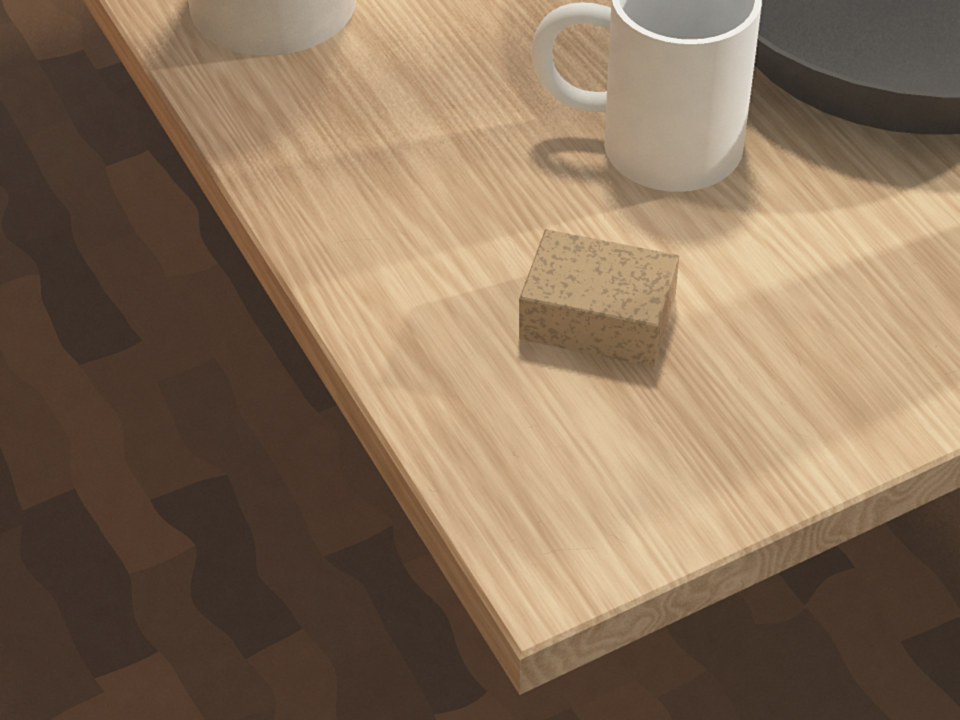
In camera coordinates, pixel [377, 593] has a depth of 1663 mm.
Relative to the camera, pixel [395, 17] is deeper than the mug near [665, 85] by 136 mm.
In the depth comparison of the box near [598, 297] and pixel [229, 306], the closer one is the box near [598, 297].
